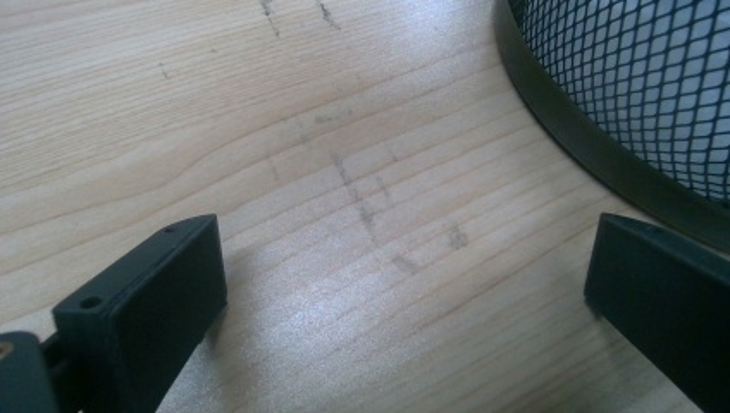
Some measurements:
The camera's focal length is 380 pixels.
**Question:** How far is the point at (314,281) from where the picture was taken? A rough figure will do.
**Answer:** 11 centimeters

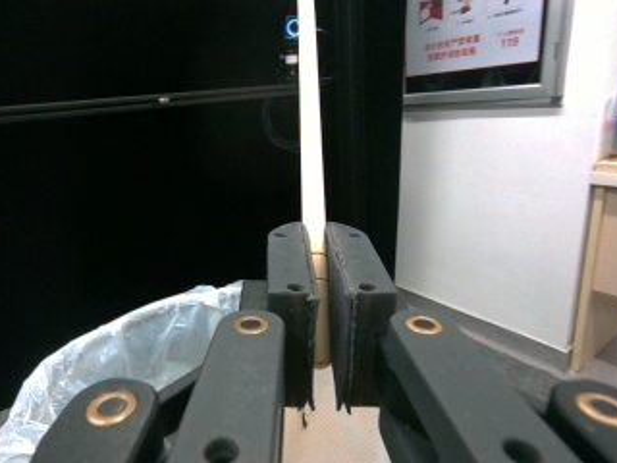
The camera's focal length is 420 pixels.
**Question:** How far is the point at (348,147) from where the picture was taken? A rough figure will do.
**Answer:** 157 centimeters

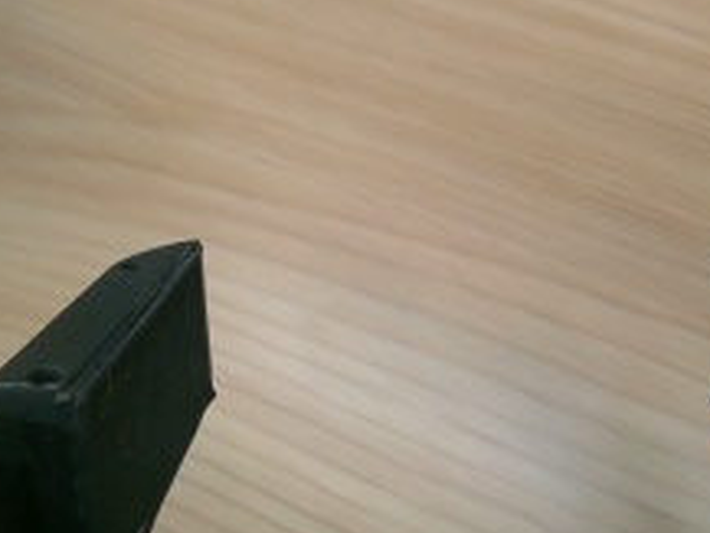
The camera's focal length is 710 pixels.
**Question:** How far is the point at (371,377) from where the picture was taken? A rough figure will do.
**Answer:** 16 centimeters

